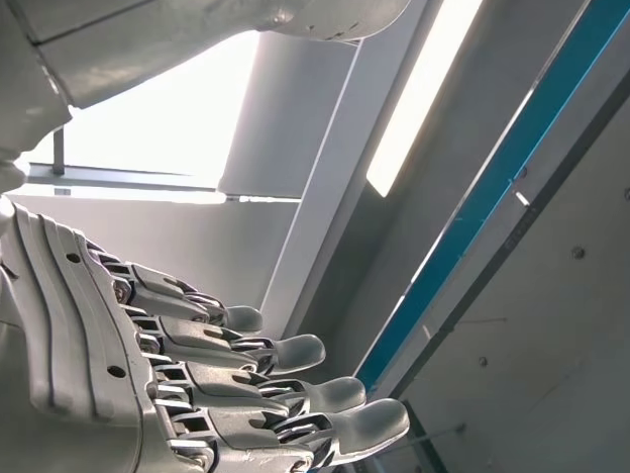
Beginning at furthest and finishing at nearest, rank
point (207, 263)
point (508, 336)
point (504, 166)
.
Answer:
point (207, 263) → point (508, 336) → point (504, 166)

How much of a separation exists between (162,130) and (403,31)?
1.330 m

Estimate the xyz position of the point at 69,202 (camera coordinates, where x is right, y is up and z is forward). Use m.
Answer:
(-1.227, 0.168, 2.139)

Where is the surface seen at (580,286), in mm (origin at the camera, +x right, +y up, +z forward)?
(961, -182, 1581)

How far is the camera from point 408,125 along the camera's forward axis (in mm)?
1668

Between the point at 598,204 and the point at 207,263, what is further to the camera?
the point at 207,263

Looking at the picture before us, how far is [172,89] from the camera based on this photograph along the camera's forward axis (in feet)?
7.040

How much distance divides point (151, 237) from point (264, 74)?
1.071 m

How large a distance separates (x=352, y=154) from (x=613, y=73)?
1.428m

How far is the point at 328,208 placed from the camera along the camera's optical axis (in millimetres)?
2673

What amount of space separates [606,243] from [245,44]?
1.773 meters

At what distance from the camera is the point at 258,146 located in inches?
92.04

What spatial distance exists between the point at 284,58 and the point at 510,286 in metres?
1.471

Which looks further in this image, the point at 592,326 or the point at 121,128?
the point at 121,128

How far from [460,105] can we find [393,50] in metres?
0.469

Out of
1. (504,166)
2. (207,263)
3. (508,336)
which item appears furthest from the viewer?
(207,263)

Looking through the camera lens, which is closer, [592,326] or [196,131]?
[592,326]

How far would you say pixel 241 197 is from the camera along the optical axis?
2477mm

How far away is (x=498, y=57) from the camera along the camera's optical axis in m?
1.913

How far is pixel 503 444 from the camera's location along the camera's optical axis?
1.922 m

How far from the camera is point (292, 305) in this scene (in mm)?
3052

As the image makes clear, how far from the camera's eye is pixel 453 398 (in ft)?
6.978

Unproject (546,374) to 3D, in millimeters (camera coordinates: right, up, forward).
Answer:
(918, -548, 1723)
